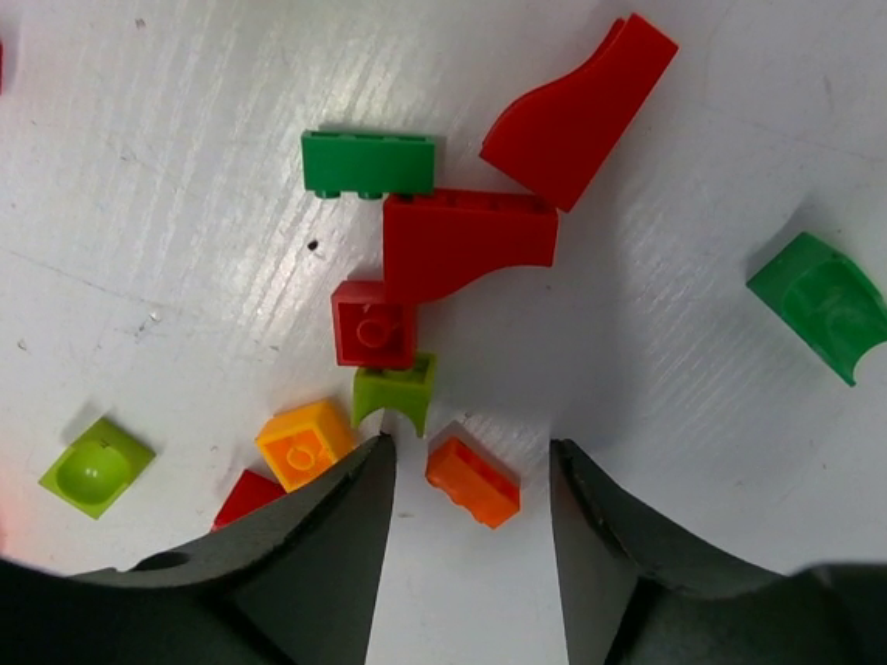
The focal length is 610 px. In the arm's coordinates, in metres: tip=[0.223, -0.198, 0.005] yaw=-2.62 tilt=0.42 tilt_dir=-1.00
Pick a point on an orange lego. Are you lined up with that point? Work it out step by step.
Orange lego: at (304, 441)
Spot straight below the gripper: (470, 447)
Error right in the picture ≈ -0.038 m
Error up in the picture ≈ 0.007 m
Picture right, in the arm's axes = (cos(yaw), sin(yaw)) = (cos(-2.62), sin(-2.62)) = (-0.867, -0.498)
Picture up, in the arm's axes = (-sin(yaw), cos(yaw)) = (0.498, -0.867)
Move = error right × picture right + error up × picture up = -0.038 × (-0.867, -0.498) + 0.007 × (0.498, -0.867) = (0.036, 0.013) m
Goal = tip + move = (0.223, -0.198) + (0.036, 0.013) = (0.259, -0.185) m
Distance to move = √(0.036² + 0.013²) = 0.038 m
Lined up (within 0.02 m)? 0.038 ≥ 0.02, so no
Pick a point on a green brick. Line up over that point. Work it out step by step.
Green brick: at (374, 166)
Spot straight below the gripper: (470, 447)
Error right in the picture ≈ -0.017 m
Error up in the picture ≈ 0.067 m
Picture right, in the arm's axes = (cos(yaw), sin(yaw)) = (cos(-2.62), sin(-2.62)) = (-0.867, -0.498)
Picture up, in the arm's axes = (-sin(yaw), cos(yaw)) = (0.498, -0.867)
Move = error right × picture right + error up × picture up = -0.017 × (-0.867, -0.498) + 0.067 × (0.498, -0.867) = (0.048, -0.050) m
Goal = tip + move = (0.223, -0.198) + (0.048, -0.050) = (0.271, -0.248) m
Distance to move = √(0.048² + (-0.050)²) = 0.069 m
Lined up before moving (within 0.02 m)? 0.069 ≥ 0.02, so no
